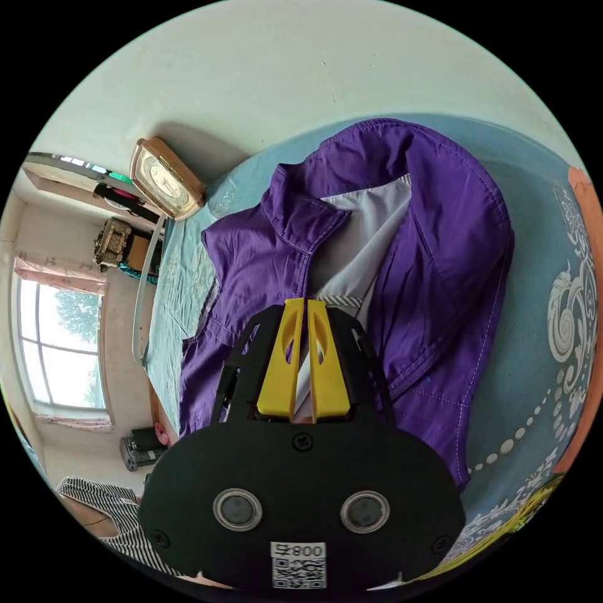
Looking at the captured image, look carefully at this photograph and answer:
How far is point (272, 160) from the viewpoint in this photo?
0.874ft

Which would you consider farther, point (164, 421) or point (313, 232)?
point (164, 421)

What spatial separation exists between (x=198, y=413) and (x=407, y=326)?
409 millimetres

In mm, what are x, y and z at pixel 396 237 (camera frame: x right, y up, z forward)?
(78, 58, 129)

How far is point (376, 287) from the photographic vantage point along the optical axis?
0.447ft

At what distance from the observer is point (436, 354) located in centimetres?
10.7

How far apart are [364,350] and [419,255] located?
0.080 m

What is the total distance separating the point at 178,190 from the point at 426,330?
26.76 inches

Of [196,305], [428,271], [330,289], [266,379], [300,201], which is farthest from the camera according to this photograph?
[196,305]

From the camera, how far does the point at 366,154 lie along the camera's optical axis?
0.398 ft

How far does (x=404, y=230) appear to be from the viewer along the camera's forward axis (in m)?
0.120

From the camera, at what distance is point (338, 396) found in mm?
64

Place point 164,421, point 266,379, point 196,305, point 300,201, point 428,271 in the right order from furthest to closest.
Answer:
point 164,421 > point 196,305 > point 300,201 > point 428,271 > point 266,379

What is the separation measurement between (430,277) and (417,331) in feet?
0.130

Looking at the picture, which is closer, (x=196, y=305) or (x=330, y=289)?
(x=330, y=289)

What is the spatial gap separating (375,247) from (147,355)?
3.142ft

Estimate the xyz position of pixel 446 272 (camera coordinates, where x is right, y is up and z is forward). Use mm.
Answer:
(94, 22, 92)

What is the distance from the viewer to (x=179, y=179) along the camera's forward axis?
0.317 meters

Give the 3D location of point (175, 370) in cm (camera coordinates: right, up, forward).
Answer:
(-35.8, -17.8, 39.6)

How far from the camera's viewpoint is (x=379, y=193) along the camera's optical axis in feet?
0.484

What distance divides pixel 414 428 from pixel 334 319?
12.4 centimetres

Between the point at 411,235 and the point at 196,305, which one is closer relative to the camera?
the point at 411,235

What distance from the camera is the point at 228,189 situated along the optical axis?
0.349 metres
